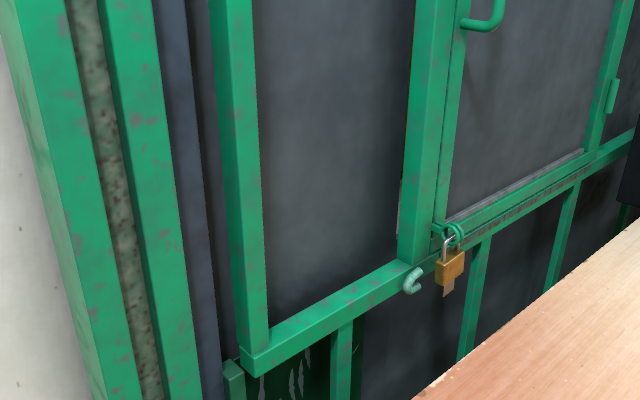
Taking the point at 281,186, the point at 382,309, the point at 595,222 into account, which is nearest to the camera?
the point at 281,186

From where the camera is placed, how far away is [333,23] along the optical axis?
1.577 feet

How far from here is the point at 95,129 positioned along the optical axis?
33.6cm

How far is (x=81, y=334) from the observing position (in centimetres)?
40.0

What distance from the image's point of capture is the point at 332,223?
1.880 ft

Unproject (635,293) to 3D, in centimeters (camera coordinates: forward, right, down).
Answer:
(70.0, 39.5, 11.7)

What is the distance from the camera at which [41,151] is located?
32.6 cm

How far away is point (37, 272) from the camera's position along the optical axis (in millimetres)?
384

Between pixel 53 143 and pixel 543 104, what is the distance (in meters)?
0.599

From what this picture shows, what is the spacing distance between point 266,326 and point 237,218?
0.113 m

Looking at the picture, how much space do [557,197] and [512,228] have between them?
0.461 ft

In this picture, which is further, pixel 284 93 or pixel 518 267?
pixel 518 267

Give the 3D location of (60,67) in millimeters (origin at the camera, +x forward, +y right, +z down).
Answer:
(299, -139, -71)

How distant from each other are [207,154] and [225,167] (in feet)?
0.096

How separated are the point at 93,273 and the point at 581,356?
1.657 feet

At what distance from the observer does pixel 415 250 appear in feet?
1.984

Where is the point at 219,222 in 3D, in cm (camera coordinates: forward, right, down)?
(47.2, -8.5, 1.9)

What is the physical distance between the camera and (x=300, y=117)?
49.3cm

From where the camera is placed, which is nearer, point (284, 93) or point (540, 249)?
point (284, 93)

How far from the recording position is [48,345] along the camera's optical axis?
40.8 centimetres

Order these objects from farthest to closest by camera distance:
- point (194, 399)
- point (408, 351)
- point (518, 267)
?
point (518, 267), point (408, 351), point (194, 399)

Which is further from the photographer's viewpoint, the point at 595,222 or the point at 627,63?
the point at 595,222

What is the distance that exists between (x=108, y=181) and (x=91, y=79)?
65 mm
